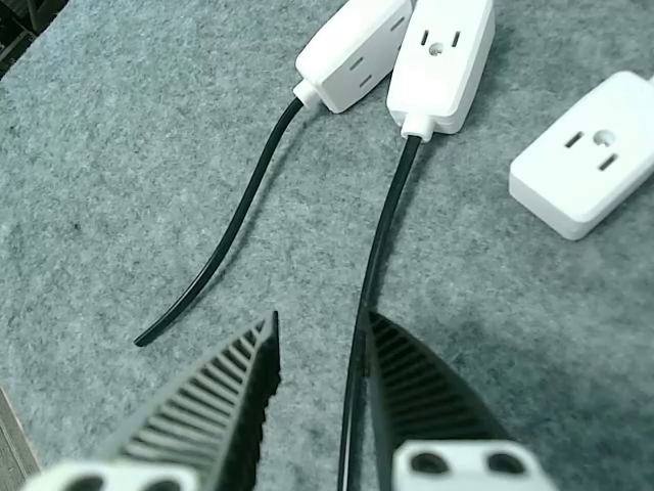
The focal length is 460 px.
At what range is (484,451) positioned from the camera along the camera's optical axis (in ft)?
0.248

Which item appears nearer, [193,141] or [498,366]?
[498,366]

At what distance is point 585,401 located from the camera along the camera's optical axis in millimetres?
136

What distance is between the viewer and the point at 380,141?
0.194m

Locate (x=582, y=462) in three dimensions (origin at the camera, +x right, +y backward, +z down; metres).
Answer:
(0.073, -0.131, 0.062)

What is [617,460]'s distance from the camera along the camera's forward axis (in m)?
0.129

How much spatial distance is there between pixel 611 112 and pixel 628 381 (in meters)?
0.081

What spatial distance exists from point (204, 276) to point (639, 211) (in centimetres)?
16.1

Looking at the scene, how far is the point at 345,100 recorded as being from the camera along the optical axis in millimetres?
199

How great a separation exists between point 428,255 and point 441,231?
1.0 cm

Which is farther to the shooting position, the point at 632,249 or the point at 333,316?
the point at 333,316

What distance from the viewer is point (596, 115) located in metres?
0.144

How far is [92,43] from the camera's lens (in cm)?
29.9

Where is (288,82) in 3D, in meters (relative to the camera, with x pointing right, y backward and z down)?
(-0.018, -0.224, -0.079)

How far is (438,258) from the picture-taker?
167mm

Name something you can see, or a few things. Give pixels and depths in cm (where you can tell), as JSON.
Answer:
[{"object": "black cord", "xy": [383, 235]}, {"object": "corded socket", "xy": [445, 56], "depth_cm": 17.1}]
